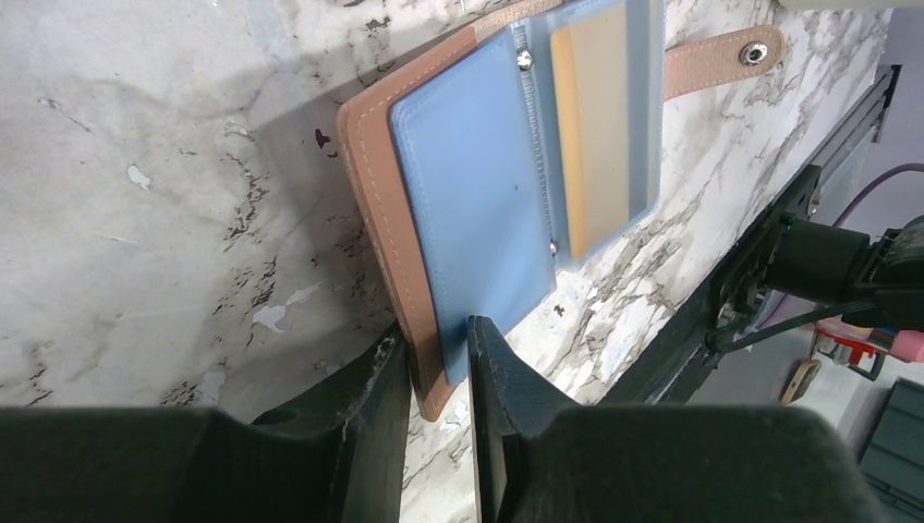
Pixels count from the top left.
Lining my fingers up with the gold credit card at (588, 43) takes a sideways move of 5 cm right.
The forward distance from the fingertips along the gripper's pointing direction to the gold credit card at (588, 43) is 7 cm.
